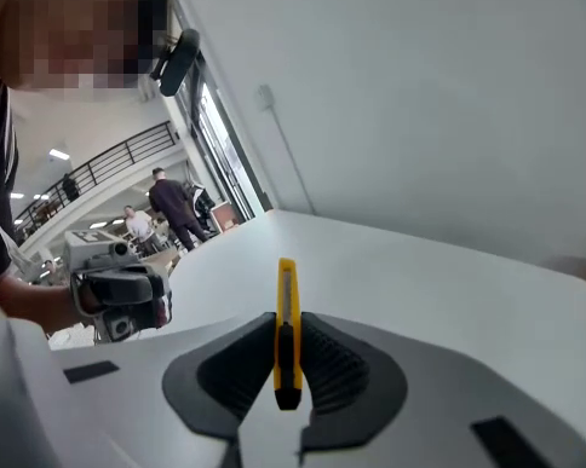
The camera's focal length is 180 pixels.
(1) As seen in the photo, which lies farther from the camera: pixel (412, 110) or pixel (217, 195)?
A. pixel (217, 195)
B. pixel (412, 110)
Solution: A. pixel (217, 195)
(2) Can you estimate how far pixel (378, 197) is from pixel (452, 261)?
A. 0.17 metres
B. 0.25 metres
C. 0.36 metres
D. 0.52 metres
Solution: B. 0.25 metres
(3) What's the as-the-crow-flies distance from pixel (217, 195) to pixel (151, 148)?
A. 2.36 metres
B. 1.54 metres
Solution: A. 2.36 metres
